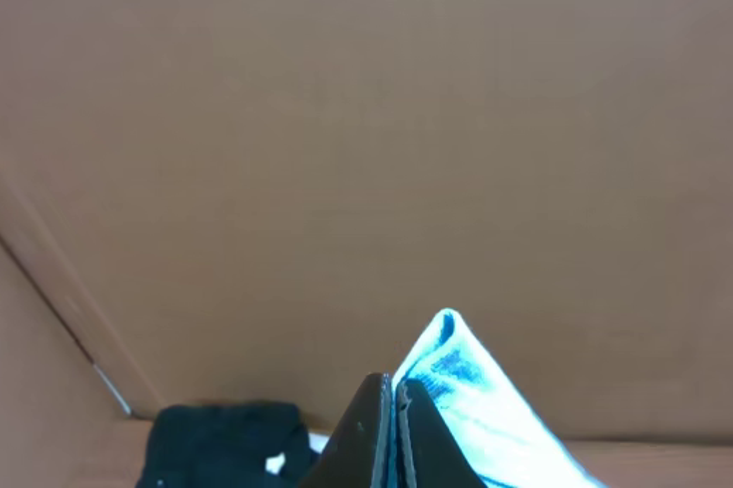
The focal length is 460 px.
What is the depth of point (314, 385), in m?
0.702
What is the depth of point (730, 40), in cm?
38.3
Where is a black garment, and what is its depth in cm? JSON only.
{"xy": [211, 446], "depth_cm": 60.7}
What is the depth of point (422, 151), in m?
0.454
